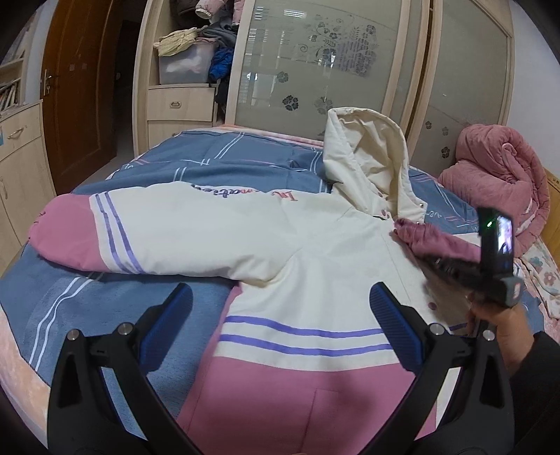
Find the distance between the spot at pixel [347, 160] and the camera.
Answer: Around 44.6 centimetres.
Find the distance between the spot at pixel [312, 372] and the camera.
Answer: Around 15.3 centimetres.
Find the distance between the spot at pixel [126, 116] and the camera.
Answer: Around 175.3 centimetres.
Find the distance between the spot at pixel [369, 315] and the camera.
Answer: Around 21.8 centimetres.
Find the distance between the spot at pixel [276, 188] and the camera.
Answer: Around 42.2 centimetres.
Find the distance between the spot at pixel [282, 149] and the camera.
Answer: Around 69.9 centimetres.
